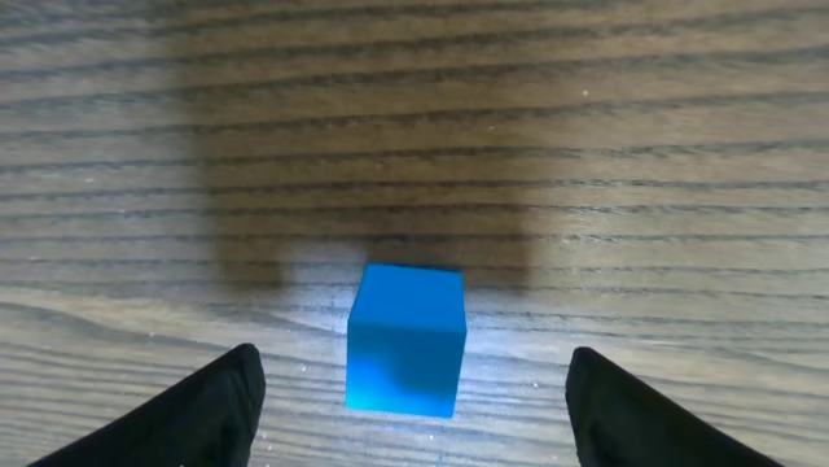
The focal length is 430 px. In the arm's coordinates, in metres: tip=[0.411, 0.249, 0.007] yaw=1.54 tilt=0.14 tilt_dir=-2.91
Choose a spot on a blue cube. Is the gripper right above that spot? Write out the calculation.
Blue cube: at (406, 339)
Where the gripper would land: (413, 368)
Offset right in the image ≈ -0.001 m
Offset up in the image ≈ 0.011 m
Image right, in the arm's axes = (cos(yaw), sin(yaw)) = (cos(1.54), sin(1.54)) = (0.031, 1.000)
Image up, in the arm's axes = (-sin(yaw), cos(yaw)) = (-1.000, 0.031)
Move = offset right * image right + offset up * image up = -0.001 * (0.031, 1.000) + 0.011 * (-1.000, 0.031) = (-0.011, -0.001) m
Goal = tip + move = (0.411, 0.249) + (-0.011, -0.001) = (0.400, 0.248) m
Distance to move = sqrt((-0.011)^2 + (-0.001)^2) = 0.011 m
Lined up (within 0.02 m)? 0.011 < 0.02, so yes
